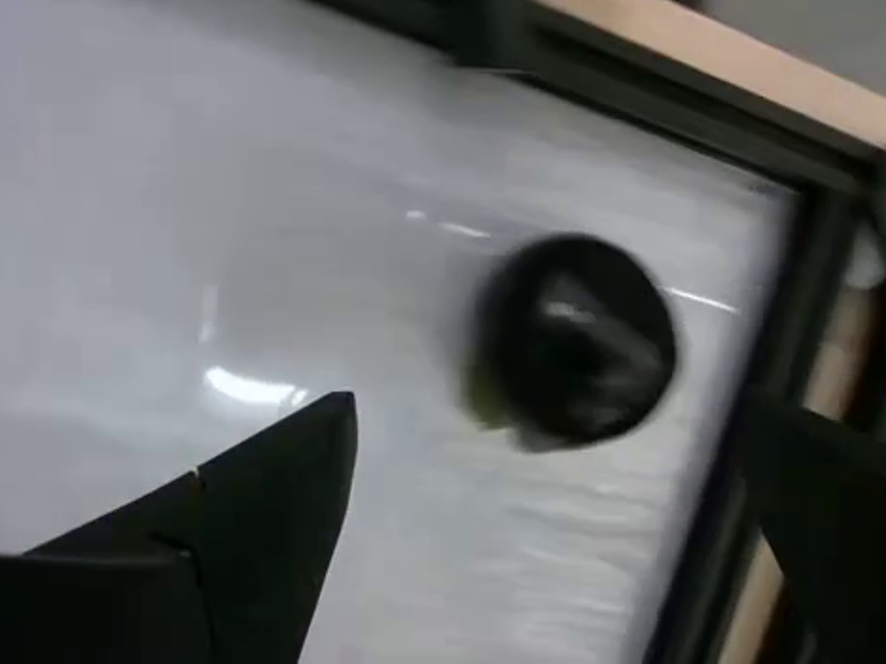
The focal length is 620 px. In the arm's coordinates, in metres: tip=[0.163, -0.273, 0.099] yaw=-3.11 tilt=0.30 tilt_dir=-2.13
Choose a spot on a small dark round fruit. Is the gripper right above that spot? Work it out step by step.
Small dark round fruit: pixel (576, 343)
Going straight down, the gripper lands at: (494, 354)
Error right in the image ≈ 0.022 m
Error up in the image ≈ 0.003 m
Image right, in the arm's axes = (cos(yaw), sin(yaw)) = (cos(-3.11), sin(-3.11)) = (-1.000, -0.032)
Image up, in the arm's axes = (-sin(yaw), cos(yaw)) = (0.032, -1.000)
Move = error right × image right + error up × image up = 0.022 × (-1.000, -0.032) + 0.003 × (0.032, -1.000) = (-0.022, -0.004) m
Target = tip + move = (0.163, -0.273) + (-0.022, -0.004) = (0.141, -0.277) m
Length of the move = √((-0.022)² + (-0.004)²) = 0.022 m
Lined up (within 0.02 m)? 0.022 ≥ 0.02, so no
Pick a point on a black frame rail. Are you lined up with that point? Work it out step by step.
Black frame rail: pixel (790, 362)
Going straight down, the gripper lands at: (494, 354)
Error right in the image ≈ 0.115 m
Error up in the image ≈ -0.012 m
Image right, in the arm's axes = (cos(yaw), sin(yaw)) = (cos(-3.11), sin(-3.11)) = (-1.000, -0.032)
Image up, in the arm's axes = (-sin(yaw), cos(yaw)) = (0.032, -1.000)
Move = error right × image right + error up × image up = 0.115 × (-1.000, -0.032) + (-0.012) × (0.032, -1.000) = (-0.115, 0.008) m
Target = tip + move = (0.163, -0.273) + (-0.115, 0.008) = (0.048, -0.265) m
Length of the move = √((-0.115)² + 0.008²) = 0.115 m
Lined up (within 0.02 m)? 0.115 ≥ 0.02, so no
